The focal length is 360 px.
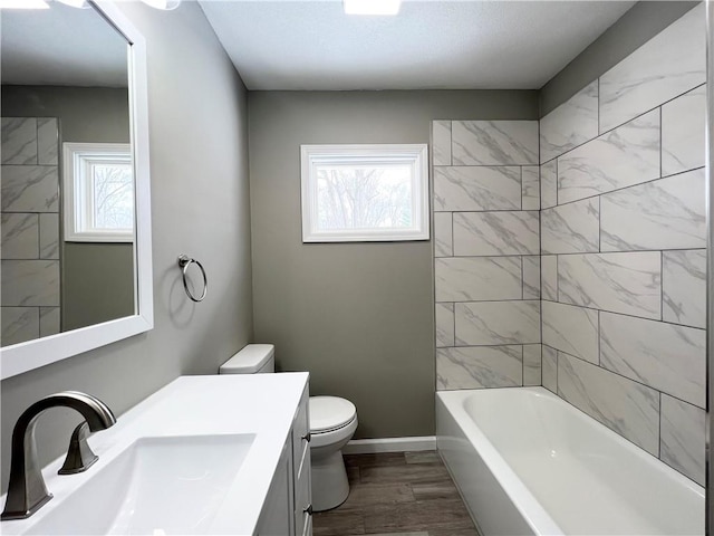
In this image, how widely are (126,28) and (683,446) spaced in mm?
2560

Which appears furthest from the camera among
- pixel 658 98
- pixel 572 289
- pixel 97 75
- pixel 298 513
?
pixel 572 289

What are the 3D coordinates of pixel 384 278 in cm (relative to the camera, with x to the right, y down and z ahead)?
(19, 8, 260)

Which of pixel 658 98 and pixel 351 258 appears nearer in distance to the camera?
pixel 658 98

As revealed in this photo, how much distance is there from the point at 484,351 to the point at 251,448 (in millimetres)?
2104

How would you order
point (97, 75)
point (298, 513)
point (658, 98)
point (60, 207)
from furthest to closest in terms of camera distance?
point (658, 98)
point (298, 513)
point (97, 75)
point (60, 207)

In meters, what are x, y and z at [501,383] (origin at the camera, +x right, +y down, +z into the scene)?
(1.04, 0.83, 2.63)

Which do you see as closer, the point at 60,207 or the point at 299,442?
the point at 60,207

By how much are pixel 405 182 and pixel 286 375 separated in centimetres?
176

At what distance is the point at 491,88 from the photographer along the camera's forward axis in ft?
8.55

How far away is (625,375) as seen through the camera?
1838mm

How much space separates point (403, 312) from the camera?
8.57ft

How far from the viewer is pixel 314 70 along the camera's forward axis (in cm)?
232

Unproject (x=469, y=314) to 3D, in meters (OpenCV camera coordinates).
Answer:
(0.80, 0.33, 2.60)

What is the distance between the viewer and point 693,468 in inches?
58.2

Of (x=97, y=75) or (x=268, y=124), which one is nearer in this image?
(x=97, y=75)

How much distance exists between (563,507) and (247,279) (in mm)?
2199

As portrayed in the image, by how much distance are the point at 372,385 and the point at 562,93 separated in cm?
233

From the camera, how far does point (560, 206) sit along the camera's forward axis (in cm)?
237

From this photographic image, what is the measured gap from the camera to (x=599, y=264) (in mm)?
2012

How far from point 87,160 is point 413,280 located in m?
2.03

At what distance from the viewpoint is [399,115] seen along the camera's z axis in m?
2.60

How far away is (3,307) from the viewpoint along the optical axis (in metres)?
0.70
